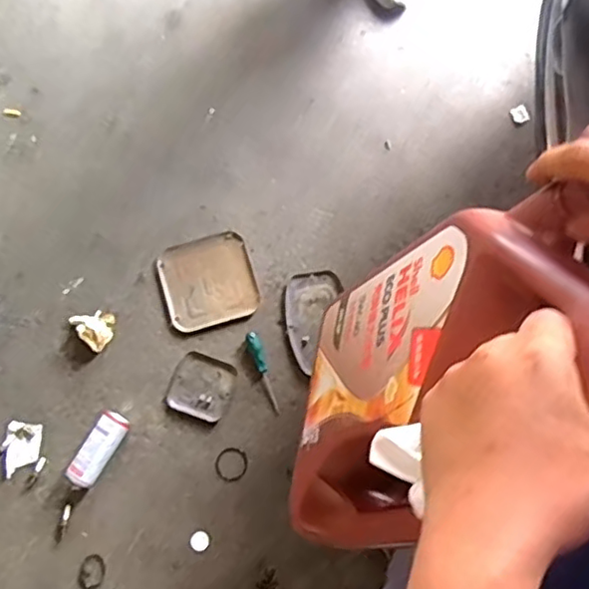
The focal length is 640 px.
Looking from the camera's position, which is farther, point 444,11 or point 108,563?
point 444,11

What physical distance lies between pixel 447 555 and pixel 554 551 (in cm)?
4.8

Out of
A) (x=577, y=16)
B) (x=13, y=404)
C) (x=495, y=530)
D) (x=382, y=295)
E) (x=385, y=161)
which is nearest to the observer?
(x=495, y=530)

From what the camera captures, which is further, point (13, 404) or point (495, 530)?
point (13, 404)

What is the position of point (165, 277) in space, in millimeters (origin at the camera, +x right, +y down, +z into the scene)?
(-301, -39, 1496)

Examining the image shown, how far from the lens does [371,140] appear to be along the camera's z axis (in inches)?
62.78

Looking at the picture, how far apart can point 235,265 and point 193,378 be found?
0.282 m

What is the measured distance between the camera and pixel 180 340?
4.792ft

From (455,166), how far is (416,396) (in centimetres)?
127.0

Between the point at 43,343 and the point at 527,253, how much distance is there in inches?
51.52

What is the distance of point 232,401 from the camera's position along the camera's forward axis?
56.36 inches

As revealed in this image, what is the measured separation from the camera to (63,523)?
4.467 ft

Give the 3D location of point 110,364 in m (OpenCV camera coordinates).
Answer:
(-0.419, 0.159, 1.442)

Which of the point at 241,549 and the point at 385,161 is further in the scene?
the point at 385,161

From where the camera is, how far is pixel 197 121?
166.8 cm

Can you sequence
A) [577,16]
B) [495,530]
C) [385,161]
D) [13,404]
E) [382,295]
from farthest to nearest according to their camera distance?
[385,161] → [13,404] → [577,16] → [382,295] → [495,530]

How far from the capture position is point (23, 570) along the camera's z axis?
1.338 m

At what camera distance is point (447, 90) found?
1.621 m

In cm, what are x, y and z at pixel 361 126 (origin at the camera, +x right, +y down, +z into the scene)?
(16.6, -41.8, 160.4)

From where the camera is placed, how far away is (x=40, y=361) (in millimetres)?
1467

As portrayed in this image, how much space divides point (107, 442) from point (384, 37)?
121.0cm

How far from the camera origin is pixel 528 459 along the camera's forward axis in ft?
0.942

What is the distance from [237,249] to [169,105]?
1.484ft
